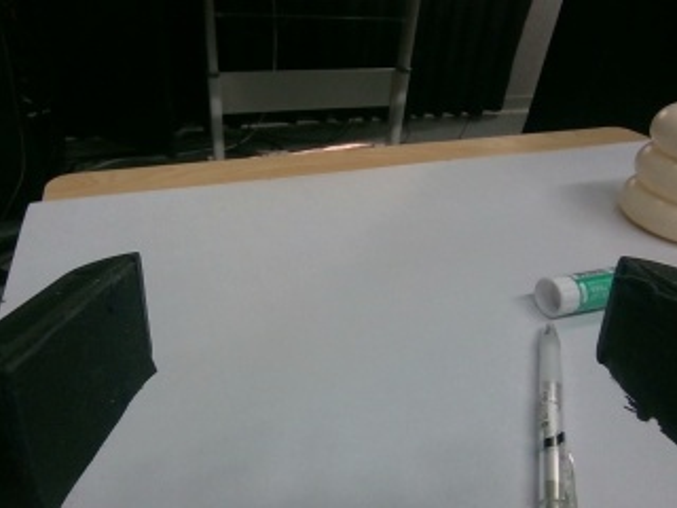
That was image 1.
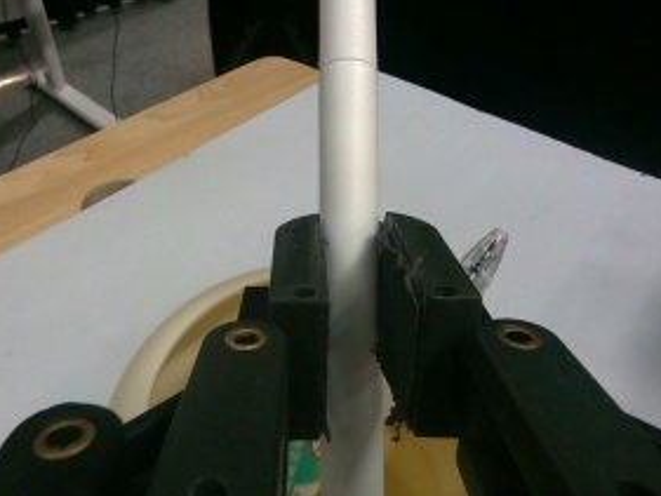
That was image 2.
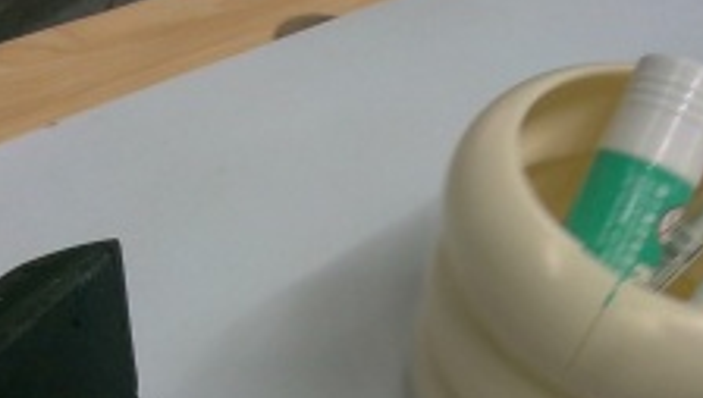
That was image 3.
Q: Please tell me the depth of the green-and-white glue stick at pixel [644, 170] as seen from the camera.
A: ~152 millimeters
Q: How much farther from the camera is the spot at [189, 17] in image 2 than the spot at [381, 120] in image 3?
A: 1764 millimeters
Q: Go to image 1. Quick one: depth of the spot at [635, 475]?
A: ~212 millimeters
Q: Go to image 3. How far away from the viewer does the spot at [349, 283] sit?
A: ~243 millimeters
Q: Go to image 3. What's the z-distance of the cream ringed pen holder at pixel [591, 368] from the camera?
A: ~125 millimeters
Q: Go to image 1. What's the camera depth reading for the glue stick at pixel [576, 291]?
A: ~291 millimeters
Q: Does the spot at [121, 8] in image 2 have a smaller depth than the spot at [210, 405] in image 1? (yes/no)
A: No
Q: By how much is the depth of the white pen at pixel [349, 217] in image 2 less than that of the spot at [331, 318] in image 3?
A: 142 millimeters
